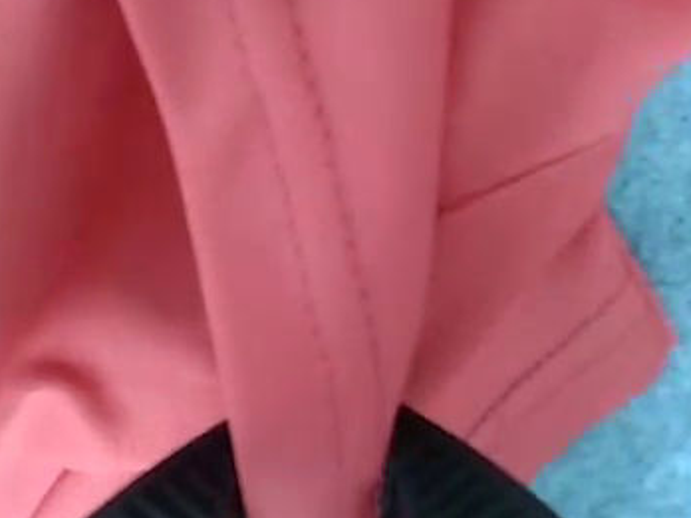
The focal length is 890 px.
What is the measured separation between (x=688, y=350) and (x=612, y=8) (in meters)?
0.060

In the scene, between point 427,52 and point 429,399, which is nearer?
point 427,52

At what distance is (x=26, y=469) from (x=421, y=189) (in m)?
0.075

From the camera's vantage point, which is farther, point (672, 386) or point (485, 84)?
point (672, 386)

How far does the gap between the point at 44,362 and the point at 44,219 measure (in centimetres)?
2.1

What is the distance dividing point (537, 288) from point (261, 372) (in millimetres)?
40

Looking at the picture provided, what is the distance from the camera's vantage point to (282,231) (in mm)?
111

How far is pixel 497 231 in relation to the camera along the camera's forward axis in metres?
0.120

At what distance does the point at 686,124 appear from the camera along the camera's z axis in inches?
4.87

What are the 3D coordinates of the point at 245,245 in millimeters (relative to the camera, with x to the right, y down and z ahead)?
(-12, -2, 111)

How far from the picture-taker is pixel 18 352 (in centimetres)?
12.6

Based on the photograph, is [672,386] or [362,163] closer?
[362,163]

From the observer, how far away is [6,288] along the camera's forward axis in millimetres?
122

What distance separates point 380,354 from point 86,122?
49 millimetres

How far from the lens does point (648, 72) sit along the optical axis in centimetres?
11.2

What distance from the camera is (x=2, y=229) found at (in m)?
0.118

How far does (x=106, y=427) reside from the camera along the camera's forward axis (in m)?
0.129

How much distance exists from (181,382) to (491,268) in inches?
1.85

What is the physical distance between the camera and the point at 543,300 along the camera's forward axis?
12.5 cm

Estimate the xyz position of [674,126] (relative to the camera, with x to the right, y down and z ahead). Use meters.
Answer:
(0.045, -0.018, 0.124)

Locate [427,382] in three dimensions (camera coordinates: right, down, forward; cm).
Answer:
(1.2, 1.8, 12.9)
